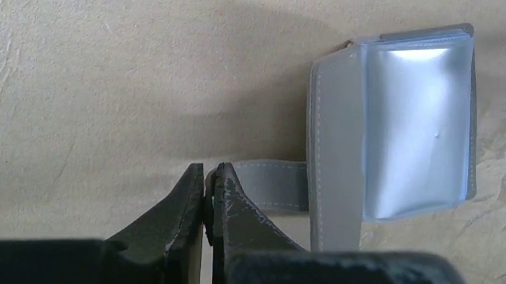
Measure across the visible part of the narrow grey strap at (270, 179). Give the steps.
Physical span ≈ 2.9 cm
Edge pixels: (270, 159), (270, 213)
Span in the image = 213 - 159 = 54 px
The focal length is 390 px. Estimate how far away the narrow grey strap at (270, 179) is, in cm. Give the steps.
Depth = focal length * physical span / span in the image = 390 * 2.9 / 54 = 20.9 cm
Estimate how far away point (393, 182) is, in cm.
20.1
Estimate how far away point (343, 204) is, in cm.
18.6
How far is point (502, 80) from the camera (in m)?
0.240
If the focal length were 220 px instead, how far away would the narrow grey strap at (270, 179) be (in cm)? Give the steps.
Depth = focal length * physical span / span in the image = 220 * 2.9 / 54 = 11.8 cm
